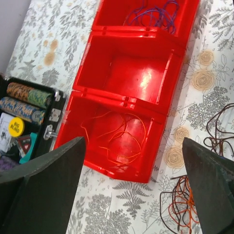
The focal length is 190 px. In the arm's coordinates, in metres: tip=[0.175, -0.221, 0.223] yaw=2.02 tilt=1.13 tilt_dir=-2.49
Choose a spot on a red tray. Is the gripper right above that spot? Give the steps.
Red tray: at (129, 106)
Going straight down, the gripper lands at: (182, 152)
Gap right in the image ≈ -0.065 m
Gap up in the image ≈ 0.070 m
Image right, in the arm's axes = (cos(yaw), sin(yaw)) = (cos(2.02), sin(2.02)) = (-0.434, 0.901)
Image up, in the arm's axes = (-sin(yaw), cos(yaw)) = (-0.901, -0.434)
Move = gap right * image right + gap up * image up = -0.065 * (-0.434, 0.901) + 0.070 * (-0.901, -0.434) = (-0.035, -0.089) m
Goal = tip + move = (0.175, -0.221) + (-0.035, -0.089) = (0.140, -0.310) m
Length of the move = sqrt((-0.035)^2 + (-0.089)^2) = 0.096 m
Lined up (within 0.02 m)? 0.096 >= 0.02, so no
